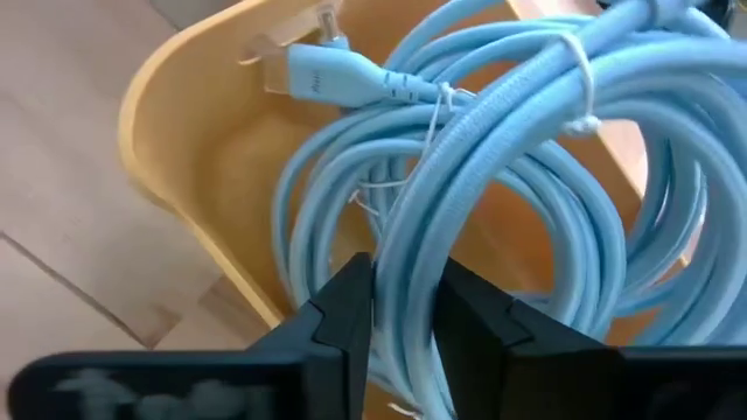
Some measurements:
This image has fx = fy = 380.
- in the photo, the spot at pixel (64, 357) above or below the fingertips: below
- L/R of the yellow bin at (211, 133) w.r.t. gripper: left
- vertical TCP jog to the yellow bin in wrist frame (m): up 0.031
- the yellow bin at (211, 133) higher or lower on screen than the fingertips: higher
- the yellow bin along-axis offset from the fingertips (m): 0.057
